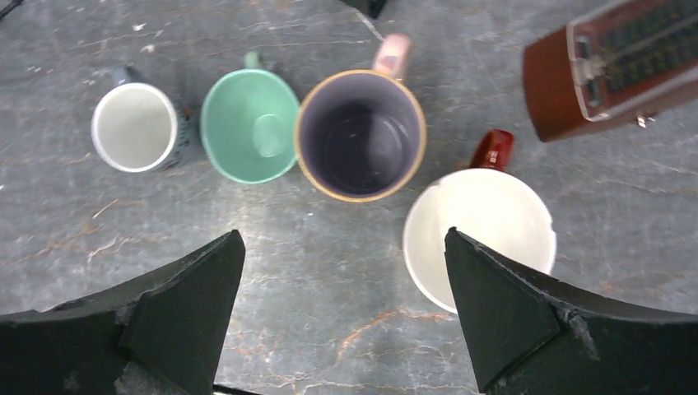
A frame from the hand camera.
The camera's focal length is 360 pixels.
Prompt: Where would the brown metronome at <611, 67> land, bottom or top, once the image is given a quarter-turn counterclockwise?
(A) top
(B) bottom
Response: A

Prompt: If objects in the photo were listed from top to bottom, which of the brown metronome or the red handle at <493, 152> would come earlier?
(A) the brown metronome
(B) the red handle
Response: A

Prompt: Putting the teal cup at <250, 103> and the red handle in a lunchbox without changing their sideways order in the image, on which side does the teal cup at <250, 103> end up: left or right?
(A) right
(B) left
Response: B

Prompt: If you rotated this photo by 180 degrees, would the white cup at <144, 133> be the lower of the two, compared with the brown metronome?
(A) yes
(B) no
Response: B

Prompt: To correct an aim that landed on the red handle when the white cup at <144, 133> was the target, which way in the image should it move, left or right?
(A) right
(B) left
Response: B

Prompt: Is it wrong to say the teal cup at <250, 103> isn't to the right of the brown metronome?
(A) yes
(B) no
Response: B

